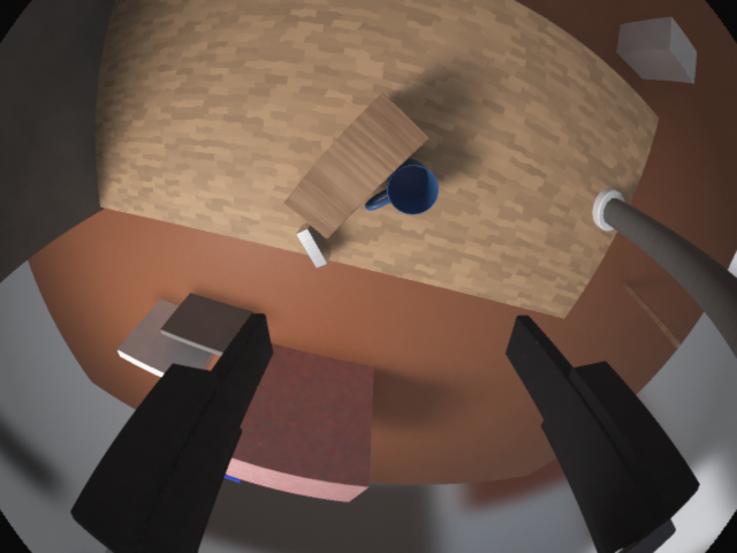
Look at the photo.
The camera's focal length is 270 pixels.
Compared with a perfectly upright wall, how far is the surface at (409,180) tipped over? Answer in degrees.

~90°

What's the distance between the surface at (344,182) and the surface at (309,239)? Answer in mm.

~148 millimeters

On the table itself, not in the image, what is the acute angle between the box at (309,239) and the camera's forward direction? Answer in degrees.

~28°

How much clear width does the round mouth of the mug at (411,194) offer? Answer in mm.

~68 millimeters

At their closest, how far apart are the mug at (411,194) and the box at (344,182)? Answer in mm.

~7 millimeters

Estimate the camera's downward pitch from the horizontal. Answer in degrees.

~58°

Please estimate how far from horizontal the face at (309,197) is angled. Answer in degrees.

~0°

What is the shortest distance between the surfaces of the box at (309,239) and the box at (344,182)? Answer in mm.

~42 millimeters

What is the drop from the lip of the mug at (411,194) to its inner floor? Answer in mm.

~75 millimeters

